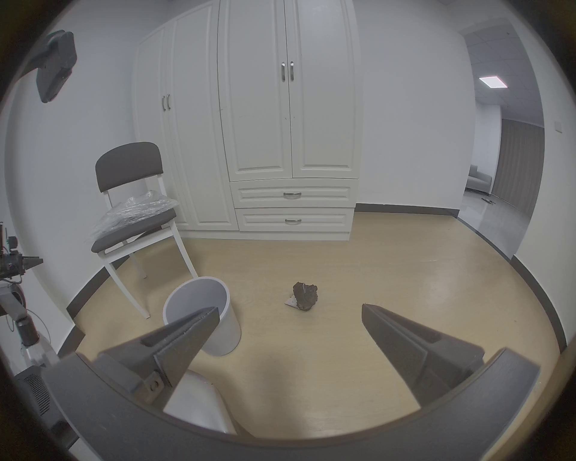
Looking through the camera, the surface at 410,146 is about 113 cm away.
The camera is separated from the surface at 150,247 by 110 cm.
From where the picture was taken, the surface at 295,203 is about 97 cm away.
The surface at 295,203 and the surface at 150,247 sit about 133 cm from each other.
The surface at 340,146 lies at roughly 77 cm from the camera.
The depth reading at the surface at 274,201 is 98 cm.
